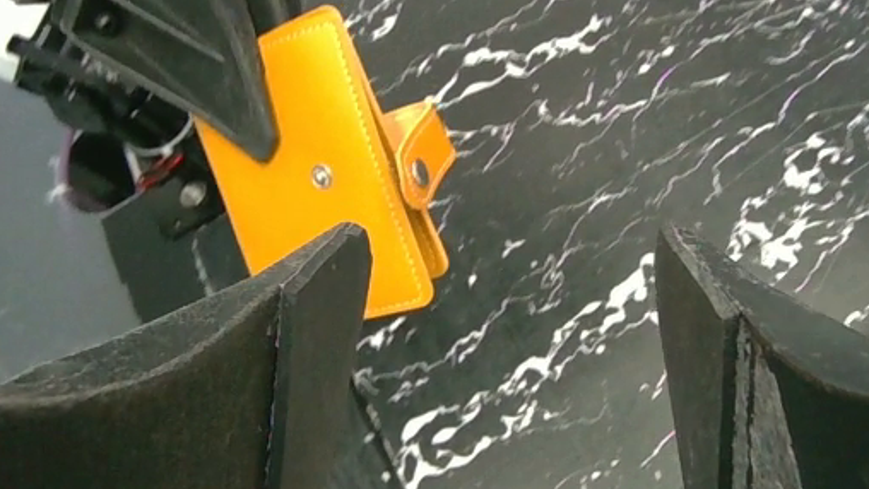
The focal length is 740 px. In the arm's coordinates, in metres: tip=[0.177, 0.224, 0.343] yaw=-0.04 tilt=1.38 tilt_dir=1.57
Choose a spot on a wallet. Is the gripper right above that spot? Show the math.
Wallet: pixel (356, 168)
Where the gripper would land: (641, 445)
Offset right in the image ≈ -0.070 m
Offset up in the image ≈ 0.058 m
Image right, in the arm's axes = (cos(yaw), sin(yaw)) = (cos(-0.04), sin(-0.04)) = (0.999, -0.040)
Image up, in the arm's axes = (-sin(yaw), cos(yaw)) = (0.040, 0.999)
Move = offset right · image right + offset up · image up = -0.070 · (0.999, -0.040) + 0.058 · (0.040, 0.999) = (-0.068, 0.061) m
New position = tip + move = (0.177, 0.224) + (-0.068, 0.061) = (0.109, 0.285) m
Distance to move = √((-0.068)² + 0.061²) = 0.091 m
Lined up (within 0.02 m)? 0.091 ≥ 0.02, so no
